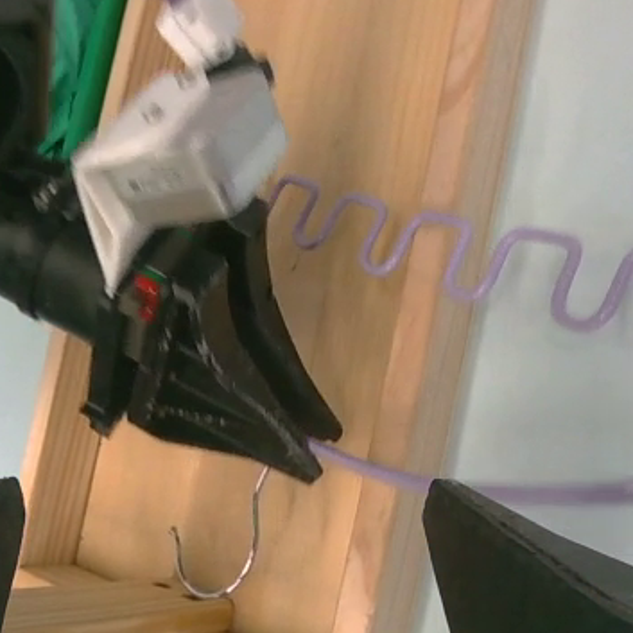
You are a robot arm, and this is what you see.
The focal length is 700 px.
Input: The short wooden crossbar located at (104, 617) is fixed in place; which horizontal direction should the metal hook located at (255, 538) be shifted to reach it?
Output: Left
Input: moving the gripper 2 cm forward: do the fingertips end up past the short wooden crossbar located at (104, 617)? Return a boolean.
Output: False
